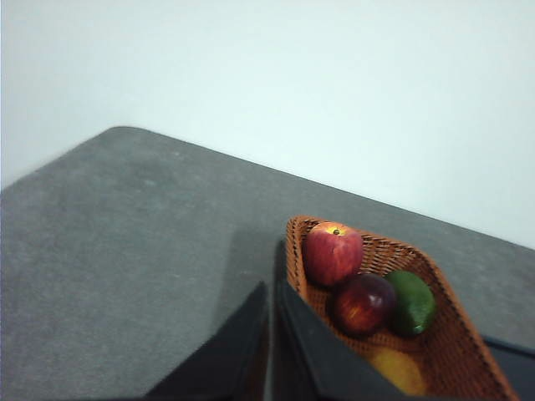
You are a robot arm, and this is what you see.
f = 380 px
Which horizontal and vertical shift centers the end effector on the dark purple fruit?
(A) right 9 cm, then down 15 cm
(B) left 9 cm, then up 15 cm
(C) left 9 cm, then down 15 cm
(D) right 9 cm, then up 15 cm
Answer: (A) right 9 cm, then down 15 cm
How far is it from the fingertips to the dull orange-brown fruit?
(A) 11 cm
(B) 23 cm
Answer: (B) 23 cm
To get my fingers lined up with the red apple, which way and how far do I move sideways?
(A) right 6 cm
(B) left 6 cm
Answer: (A) right 6 cm
